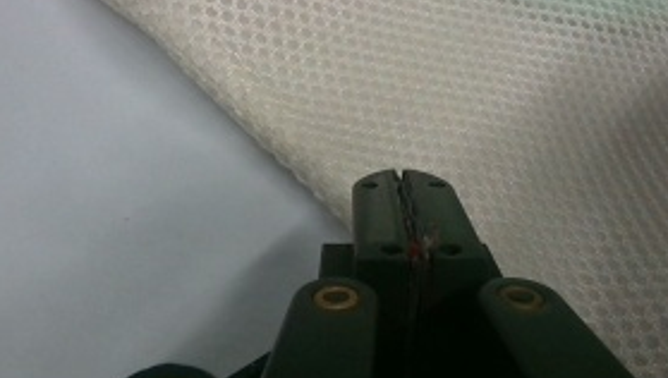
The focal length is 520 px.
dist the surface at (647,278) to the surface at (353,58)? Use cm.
9.1 cm
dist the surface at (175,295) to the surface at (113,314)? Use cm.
1.3 cm
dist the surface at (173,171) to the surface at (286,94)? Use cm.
3.4 cm
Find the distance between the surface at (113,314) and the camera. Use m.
0.111 m
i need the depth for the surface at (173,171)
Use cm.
12.7 cm
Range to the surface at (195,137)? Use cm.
13.1 cm
